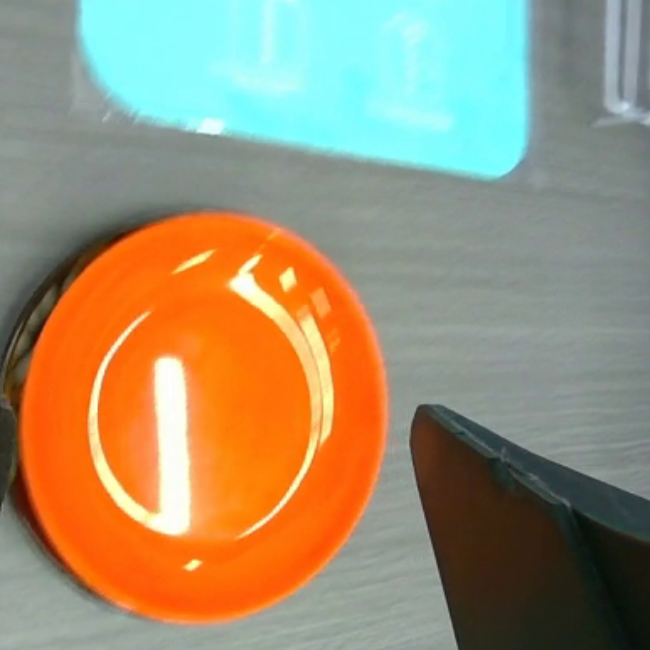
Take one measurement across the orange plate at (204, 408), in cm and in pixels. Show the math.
Actual size ≈ 15.1 cm
Opposite edges: (202, 214), (202, 622)
Size in pixels = 622 − 214 = 408 px
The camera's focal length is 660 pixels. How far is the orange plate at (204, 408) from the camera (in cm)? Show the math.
Depth = focal length × actual size ÷ size in pixels = 660 × 15.1 ÷ 408 = 24.4 cm
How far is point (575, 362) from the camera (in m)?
0.380
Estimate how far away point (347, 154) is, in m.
0.312
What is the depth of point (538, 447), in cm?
36.5
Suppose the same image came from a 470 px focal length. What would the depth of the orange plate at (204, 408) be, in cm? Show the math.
Depth = focal length × actual size ÷ size in pixels = 470 × 15.1 ÷ 408 = 17.4 cm
